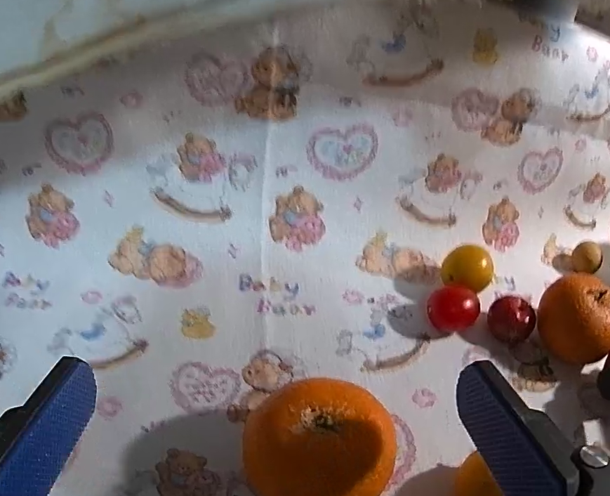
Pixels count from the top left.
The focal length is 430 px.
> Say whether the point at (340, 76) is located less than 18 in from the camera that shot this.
yep
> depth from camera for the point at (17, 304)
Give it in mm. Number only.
182
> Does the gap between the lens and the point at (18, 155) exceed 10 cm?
yep
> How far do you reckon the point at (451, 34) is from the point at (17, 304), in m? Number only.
0.252
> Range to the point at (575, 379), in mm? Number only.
187
